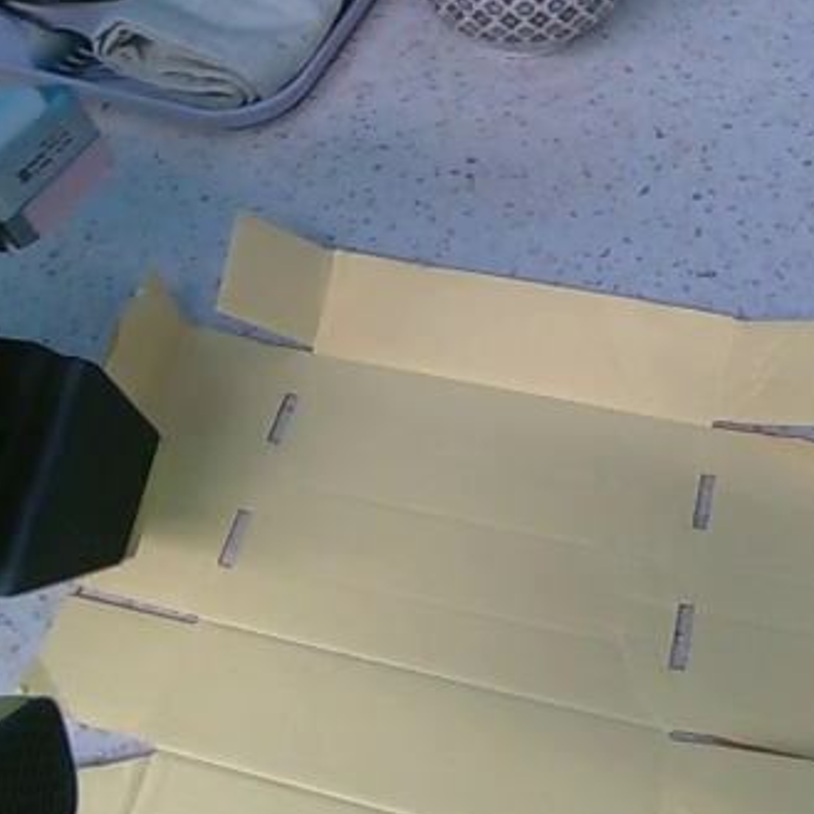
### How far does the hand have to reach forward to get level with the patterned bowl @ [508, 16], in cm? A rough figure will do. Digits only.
34

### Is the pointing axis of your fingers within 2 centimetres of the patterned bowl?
no

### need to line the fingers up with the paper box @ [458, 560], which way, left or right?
left

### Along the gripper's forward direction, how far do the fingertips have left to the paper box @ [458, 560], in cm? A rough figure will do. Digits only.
18

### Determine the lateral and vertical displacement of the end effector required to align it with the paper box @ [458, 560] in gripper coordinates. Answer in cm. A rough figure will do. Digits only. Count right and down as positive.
-1, 11

